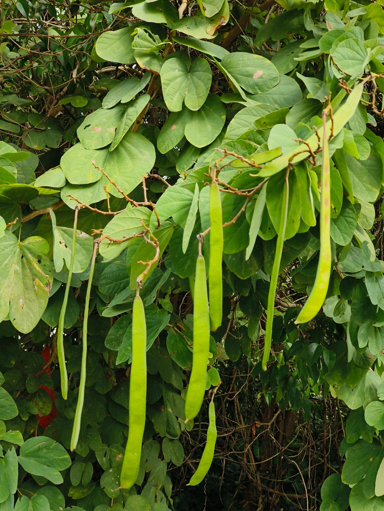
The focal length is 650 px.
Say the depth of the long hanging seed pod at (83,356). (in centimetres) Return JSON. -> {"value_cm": 75}
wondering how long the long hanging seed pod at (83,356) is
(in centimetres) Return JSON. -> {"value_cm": 23}
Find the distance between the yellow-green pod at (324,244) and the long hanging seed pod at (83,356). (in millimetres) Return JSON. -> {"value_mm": 302}
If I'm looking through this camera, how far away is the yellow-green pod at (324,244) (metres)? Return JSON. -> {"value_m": 0.66}
